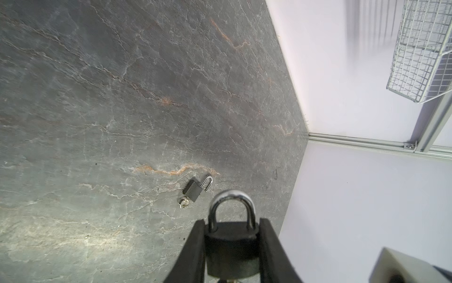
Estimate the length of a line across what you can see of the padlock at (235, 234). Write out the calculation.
Physical size ~ 2.7 cm
Edges: (204, 235), (257, 234)
Apparent size = sqrt((257 - 204)**2 + (235 - 234)**2) = 53 px
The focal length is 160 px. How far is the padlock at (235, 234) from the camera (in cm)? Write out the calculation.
Depth = focal length * physical size / apparent size = 160 * 2.7 / 53 = 8.2 cm
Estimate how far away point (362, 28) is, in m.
0.40
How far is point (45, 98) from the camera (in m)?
0.16
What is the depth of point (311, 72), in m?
0.56
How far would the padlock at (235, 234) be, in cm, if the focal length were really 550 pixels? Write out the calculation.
Depth = focal length * physical size / apparent size = 550 * 2.7 / 53 = 28.0 cm
